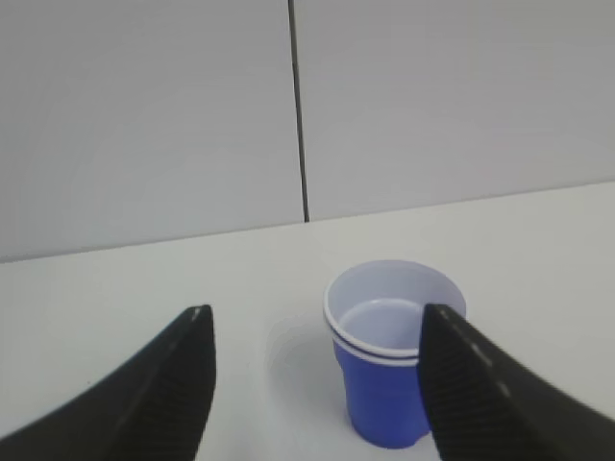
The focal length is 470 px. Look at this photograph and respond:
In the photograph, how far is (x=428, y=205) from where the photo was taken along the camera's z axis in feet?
1.60

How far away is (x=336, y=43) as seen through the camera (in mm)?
397

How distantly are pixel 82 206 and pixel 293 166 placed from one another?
19.7cm

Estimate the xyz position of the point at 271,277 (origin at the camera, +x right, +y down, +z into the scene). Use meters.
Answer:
(-0.031, 0.053, 0.400)

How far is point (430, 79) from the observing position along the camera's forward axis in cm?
42.5

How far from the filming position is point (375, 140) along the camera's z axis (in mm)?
446

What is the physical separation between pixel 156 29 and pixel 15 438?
14.31 inches

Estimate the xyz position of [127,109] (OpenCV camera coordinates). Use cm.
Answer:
(-15.2, -8.9, 40.1)

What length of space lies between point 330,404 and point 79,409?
0.23 m

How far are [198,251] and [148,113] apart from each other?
0.13 metres

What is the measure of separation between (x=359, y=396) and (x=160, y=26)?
0.31m

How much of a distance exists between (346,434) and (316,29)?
0.30 meters

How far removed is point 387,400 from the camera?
0.23 m

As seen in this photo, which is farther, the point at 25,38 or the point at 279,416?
the point at 25,38

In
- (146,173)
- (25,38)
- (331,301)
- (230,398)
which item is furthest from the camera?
(146,173)

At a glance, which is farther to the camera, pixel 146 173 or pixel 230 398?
pixel 146 173

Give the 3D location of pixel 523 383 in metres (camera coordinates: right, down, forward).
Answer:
(0.036, 0.028, 0.079)

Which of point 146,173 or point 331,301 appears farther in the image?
point 146,173

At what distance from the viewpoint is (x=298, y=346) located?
0.33m

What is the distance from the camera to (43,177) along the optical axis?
0.42 m

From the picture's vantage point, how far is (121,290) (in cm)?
39.8

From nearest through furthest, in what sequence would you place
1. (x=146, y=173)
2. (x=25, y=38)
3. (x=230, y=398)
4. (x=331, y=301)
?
(x=331, y=301) < (x=230, y=398) < (x=25, y=38) < (x=146, y=173)

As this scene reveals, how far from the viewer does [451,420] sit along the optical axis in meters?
0.10
